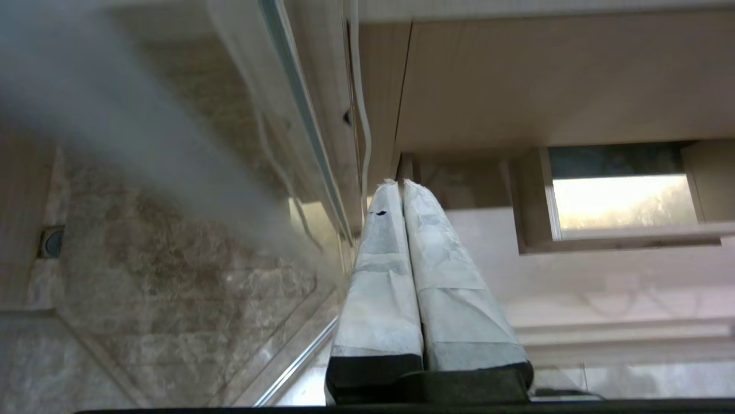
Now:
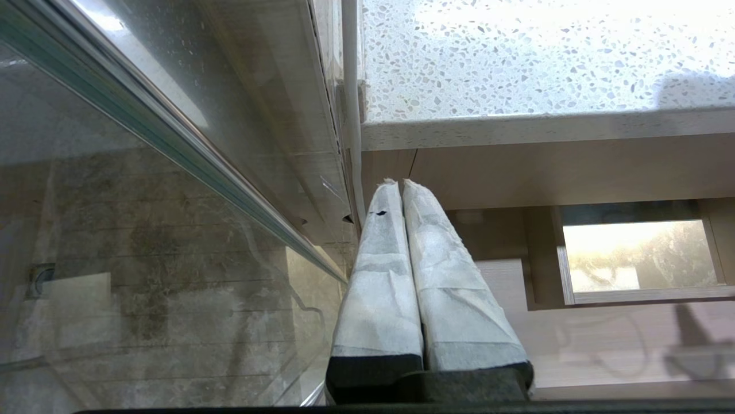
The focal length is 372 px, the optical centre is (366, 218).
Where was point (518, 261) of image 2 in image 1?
[510, 209]
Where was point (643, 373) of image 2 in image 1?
[629, 312]
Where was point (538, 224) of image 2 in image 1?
[528, 170]
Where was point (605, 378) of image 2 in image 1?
[592, 318]
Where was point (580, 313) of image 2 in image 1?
[570, 257]
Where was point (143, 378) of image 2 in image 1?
[149, 331]
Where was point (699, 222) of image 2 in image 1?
[684, 179]
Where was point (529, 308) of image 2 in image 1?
[520, 252]
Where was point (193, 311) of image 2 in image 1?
[197, 268]
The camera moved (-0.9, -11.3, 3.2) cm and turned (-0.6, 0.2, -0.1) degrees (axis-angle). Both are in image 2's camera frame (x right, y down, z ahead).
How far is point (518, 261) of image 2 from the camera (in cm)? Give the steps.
Same point in image 1: (510, 209)
Lens distortion: small
With the camera's turn undone = (510, 209) rotated by (0.6, -0.2, 0.1) degrees = (509, 205)
Disparity in y = 205 - 261 = -56 px
Pixels from centre = 205 - 218 = -13 px
Depth = (focal length * move down - pixels from centre * move ahead) / disparity = (372 * (-11.3) - (-13) * 3.2) / (-56) = (-4203.6 - (-41.6)) / (-56) = -4162 / (-56) = 74.3 cm
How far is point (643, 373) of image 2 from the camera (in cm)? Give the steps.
Same point in image 1: (629, 312)
Lens distortion: small
With the camera's turn undone = (629, 312) rotated by (0.6, -0.2, 0.1) degrees = (626, 308)
Disparity in y = 308 - 373 = -65 px
Pixels from centre = 308 - 218 = 90 px
Depth = (focal length * move down - pixels from centre * move ahead) / disparity = (372 * (-11.3) - 90 * 3.2) / (-65) = (-4203.6 - 288) / (-65) = -4491.6 / (-65) = 69.1 cm
